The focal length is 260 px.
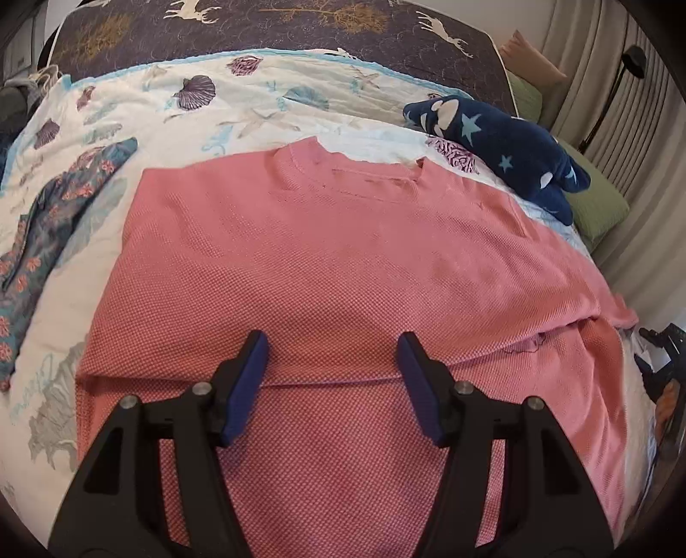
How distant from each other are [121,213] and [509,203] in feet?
1.185

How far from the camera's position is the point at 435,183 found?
0.223 m

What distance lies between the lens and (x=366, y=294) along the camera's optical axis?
132 millimetres

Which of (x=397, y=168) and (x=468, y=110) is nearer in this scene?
(x=397, y=168)

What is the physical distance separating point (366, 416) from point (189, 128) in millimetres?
341

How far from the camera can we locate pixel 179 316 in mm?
107

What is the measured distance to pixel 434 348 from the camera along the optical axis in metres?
0.117

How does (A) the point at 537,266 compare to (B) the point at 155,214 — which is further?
(A) the point at 537,266

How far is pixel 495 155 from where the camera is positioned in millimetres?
297

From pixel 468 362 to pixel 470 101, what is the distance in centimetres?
44.8

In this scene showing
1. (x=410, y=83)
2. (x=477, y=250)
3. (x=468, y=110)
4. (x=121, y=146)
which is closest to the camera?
(x=477, y=250)

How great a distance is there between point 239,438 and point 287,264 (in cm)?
8.7

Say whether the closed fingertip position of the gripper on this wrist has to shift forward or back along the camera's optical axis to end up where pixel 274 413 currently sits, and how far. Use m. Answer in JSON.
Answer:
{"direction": "back", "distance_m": 0.040}

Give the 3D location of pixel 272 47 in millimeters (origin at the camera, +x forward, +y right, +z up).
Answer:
(527, -166, 624)

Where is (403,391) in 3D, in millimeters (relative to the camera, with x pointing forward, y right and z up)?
(103, 31, -52)

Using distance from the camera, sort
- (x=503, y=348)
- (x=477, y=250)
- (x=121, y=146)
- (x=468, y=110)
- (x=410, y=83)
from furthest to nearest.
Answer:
(x=410, y=83) > (x=468, y=110) > (x=121, y=146) > (x=477, y=250) > (x=503, y=348)

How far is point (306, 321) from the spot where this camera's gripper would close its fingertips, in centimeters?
2.1

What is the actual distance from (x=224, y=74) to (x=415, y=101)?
0.494 metres

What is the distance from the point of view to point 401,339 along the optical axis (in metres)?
0.109

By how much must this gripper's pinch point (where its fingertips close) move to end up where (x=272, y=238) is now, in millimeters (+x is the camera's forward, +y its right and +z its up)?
(16, -33, 53)

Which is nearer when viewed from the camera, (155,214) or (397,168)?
(155,214)

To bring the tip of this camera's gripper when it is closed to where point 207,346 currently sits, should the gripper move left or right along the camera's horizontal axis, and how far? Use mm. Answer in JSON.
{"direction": "left", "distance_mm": 53}

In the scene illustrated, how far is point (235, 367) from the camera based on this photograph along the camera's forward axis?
3.32 inches

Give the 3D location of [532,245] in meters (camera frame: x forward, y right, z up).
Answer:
(0.198, 0.191, 0.024)

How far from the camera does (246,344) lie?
0.314ft

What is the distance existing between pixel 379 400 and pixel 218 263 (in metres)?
0.103

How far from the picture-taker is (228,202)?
160mm
